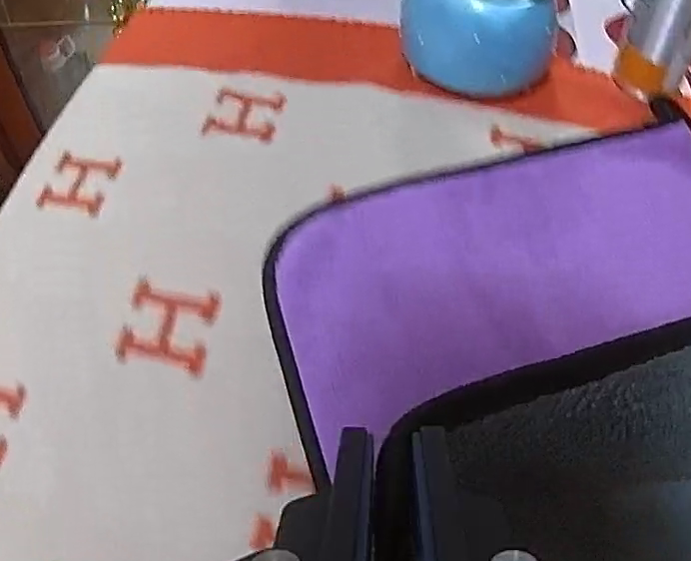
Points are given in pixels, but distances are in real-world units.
The point at (226, 92) lies at a distance from the point at (56, 110) of about ninety-four centimetres.
The point at (129, 241) lies at a distance from the point at (459, 189) of about eighteen centimetres.
The point at (215, 391) lies at a distance from the point at (313, 280) of about seven centimetres.
The point at (215, 391) has a depth from the camera of twenty-seven centimetres.
Measured from the camera, the point at (459, 189) is thirty-three centimetres away.
